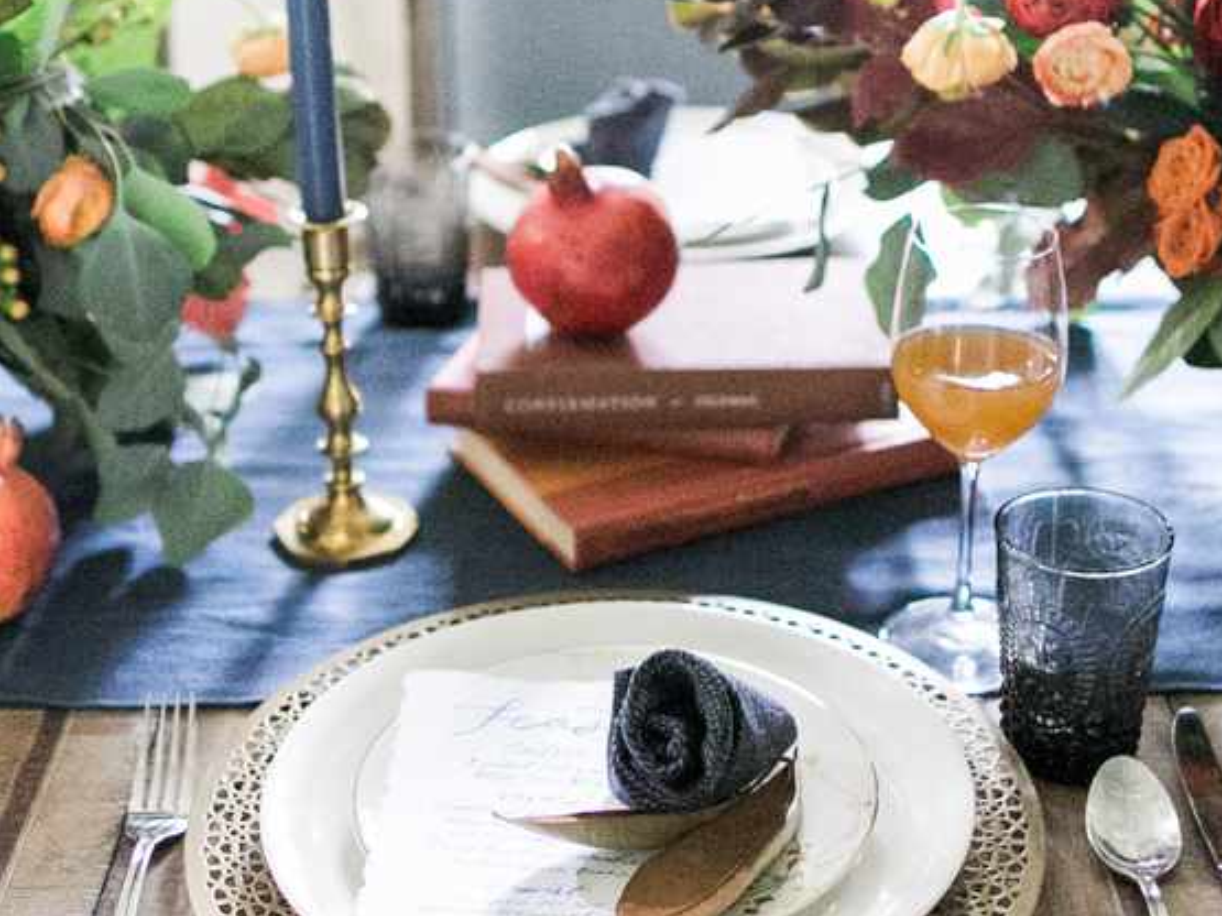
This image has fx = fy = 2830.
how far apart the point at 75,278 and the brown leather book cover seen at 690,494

Between the point at 75,278 and the brown leather book cover seen at 690,494, the distance is 32 centimetres.

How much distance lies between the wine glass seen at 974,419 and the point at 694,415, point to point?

A string stretched from the wine glass seen at 974,419 to the point at 694,415 would measure 21 centimetres.

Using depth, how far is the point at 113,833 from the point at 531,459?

Measured point to point, the point at 113,833 and the point at 531,459 are 34 centimetres apart.

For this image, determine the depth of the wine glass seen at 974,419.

Looking through the camera, the wine glass seen at 974,419 is about 124 centimetres away.

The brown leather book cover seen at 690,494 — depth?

Measured from the camera, the brown leather book cover seen at 690,494 is 139 centimetres away.

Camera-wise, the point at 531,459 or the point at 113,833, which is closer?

The nearer to the camera, of the point at 531,459 and the point at 113,833, is the point at 113,833.

